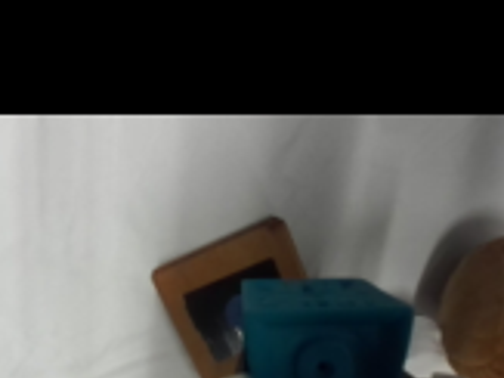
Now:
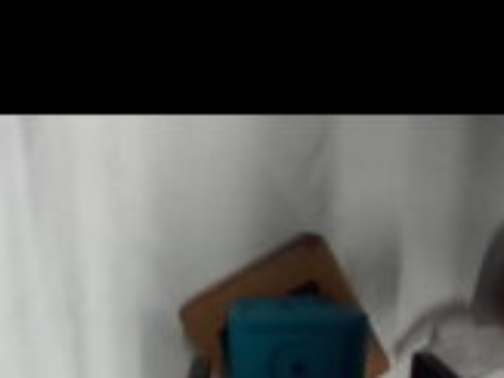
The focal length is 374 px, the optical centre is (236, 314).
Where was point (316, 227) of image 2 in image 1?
[280, 212]
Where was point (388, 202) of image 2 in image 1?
[349, 197]
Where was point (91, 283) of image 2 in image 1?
[75, 239]
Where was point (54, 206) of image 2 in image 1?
[47, 164]
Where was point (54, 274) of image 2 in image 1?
[42, 227]
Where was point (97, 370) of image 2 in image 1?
[75, 319]
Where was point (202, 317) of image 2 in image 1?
[171, 280]
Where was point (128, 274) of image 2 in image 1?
[110, 235]
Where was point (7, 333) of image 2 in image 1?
out of view
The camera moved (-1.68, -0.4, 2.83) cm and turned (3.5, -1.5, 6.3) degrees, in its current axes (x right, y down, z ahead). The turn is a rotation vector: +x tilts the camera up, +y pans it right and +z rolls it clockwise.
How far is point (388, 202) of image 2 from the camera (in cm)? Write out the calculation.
In image 1: (349, 197)
Lens distortion: small
Without the rotation = (349, 197) rotated by (-3.5, 1.5, -6.3) degrees = (345, 209)
Disparity in x = 345 - 388 = -43 px
Pixels from centre = 345 - 236 = 109 px
Depth = (focal length * move right - pixels from centre * move ahead) / disparity = (374 * (-1.68) - 109 * 2.83) / (-43) = (-628.32 - 308.47) / (-43) = -936.79 / (-43) = 21.8 cm
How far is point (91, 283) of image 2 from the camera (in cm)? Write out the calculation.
In image 1: (75, 239)
Lens distortion: small
Without the rotation = (75, 239) rotated by (-3.5, 1.5, -6.3) degrees = (82, 280)
Disparity in x = 82 - 91 = -9 px, too small to triangulate
Depth by eye ≈ 23.5 cm
